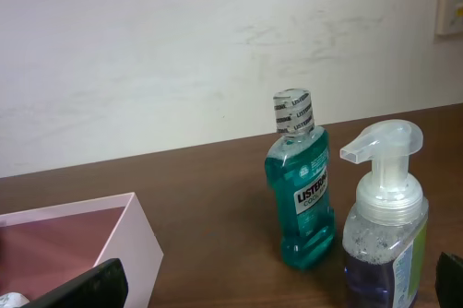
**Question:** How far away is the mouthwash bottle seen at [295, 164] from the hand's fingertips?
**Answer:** 162 mm

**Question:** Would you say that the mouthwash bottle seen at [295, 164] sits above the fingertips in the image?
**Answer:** yes

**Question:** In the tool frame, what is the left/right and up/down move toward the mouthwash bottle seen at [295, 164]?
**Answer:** right 21 mm and down 33 mm

